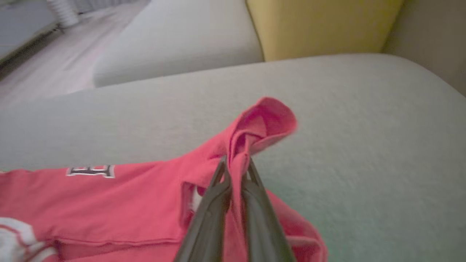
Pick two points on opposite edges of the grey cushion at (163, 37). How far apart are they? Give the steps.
True size ≈ 50.6 cm
Endpoints: (109, 46), (252, 24)
Apparent size = √((252 − 109)² + (46 − 24)²) = 145 px
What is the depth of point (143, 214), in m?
0.181
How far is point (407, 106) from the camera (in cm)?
24.5
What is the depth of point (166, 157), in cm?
23.3
